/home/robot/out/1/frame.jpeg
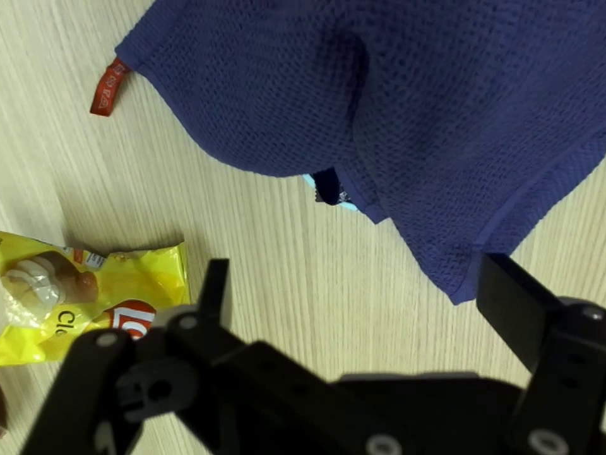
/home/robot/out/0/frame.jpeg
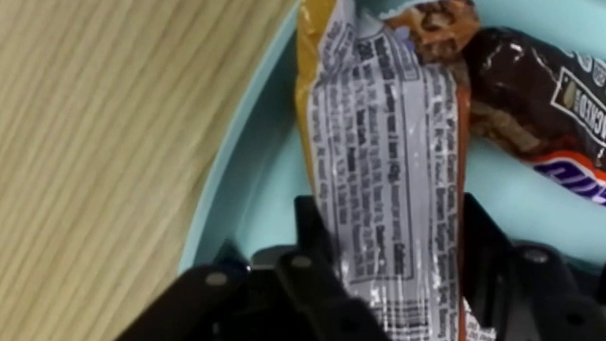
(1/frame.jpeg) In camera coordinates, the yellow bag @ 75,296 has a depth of 29 centimetres.
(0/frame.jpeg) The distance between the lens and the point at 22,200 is 19 centimetres.
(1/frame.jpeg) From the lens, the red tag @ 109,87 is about 28 centimetres away.
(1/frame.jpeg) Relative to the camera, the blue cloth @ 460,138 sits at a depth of 20 centimetres.
